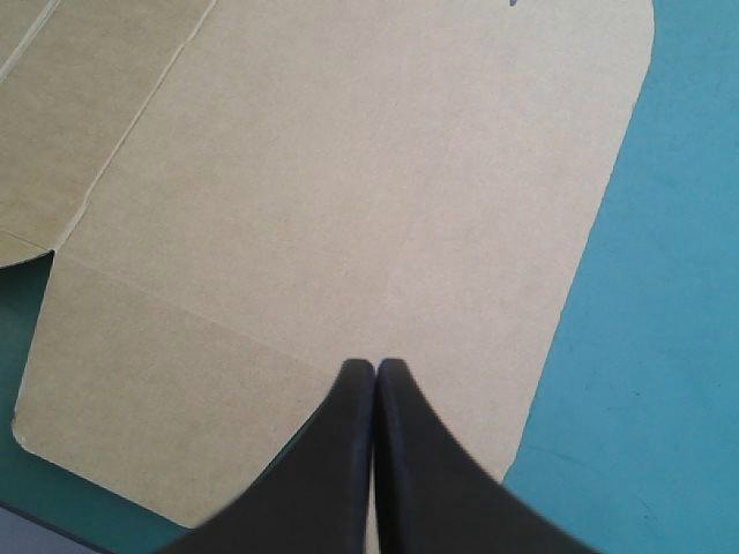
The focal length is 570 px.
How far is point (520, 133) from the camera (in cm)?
36.6
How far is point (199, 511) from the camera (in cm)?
29.8
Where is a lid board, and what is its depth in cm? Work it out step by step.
Location: (346, 174)
Edges: (113, 159), (559, 311)
Apparent span = sqrt((559 - 113)^2 + (311 - 159)^2) = 471 px
True span ≈ 28.2 cm
Distance from the camera = focal length * true span / apparent span = 570 * 28.2 / 471 = 34.1 cm
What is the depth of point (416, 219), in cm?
34.7
